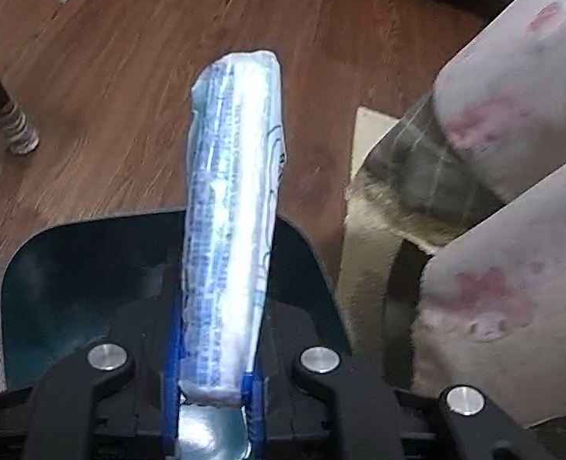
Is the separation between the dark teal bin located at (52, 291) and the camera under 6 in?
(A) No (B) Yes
(A) No
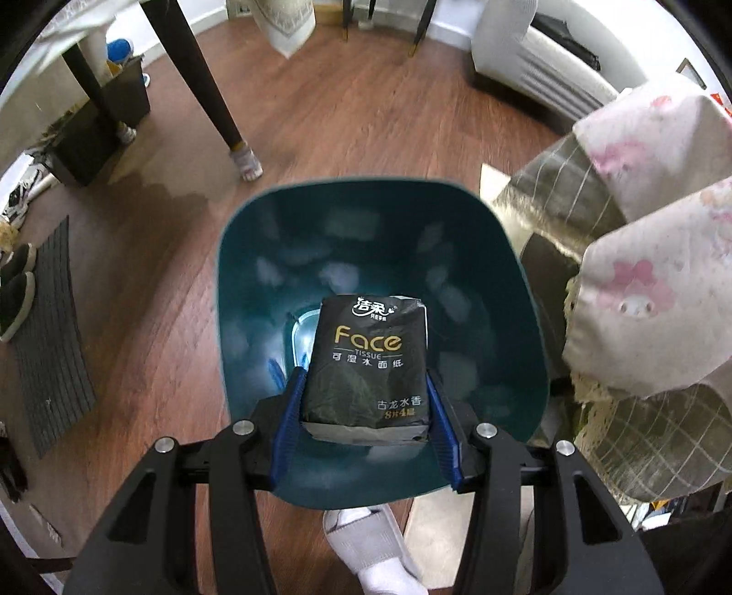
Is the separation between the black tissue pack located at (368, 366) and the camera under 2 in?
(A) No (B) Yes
(A) No
